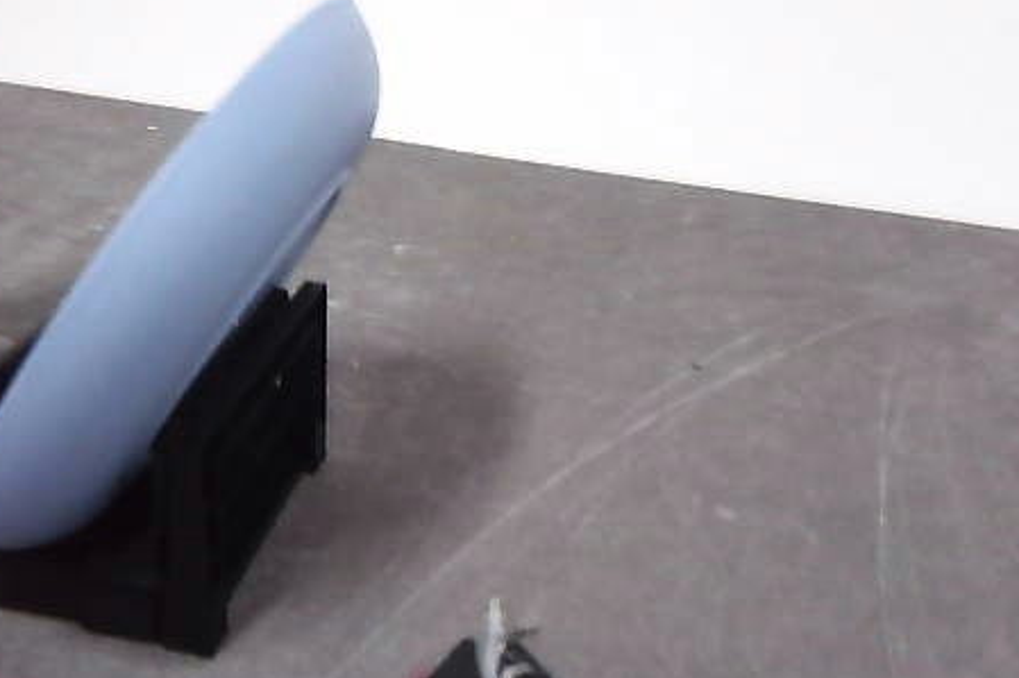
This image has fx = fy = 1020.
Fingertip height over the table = 5.4 inches
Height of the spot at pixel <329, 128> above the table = 6.2 inches
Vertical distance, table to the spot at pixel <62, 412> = 4.1 inches
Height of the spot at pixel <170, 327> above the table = 4.8 inches
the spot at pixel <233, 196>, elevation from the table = 5.9 inches
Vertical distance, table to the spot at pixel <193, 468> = 2.8 inches
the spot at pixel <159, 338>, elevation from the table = 4.7 inches
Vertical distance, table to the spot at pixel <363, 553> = 0.0 inches
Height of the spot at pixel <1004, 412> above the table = 0.0 inches
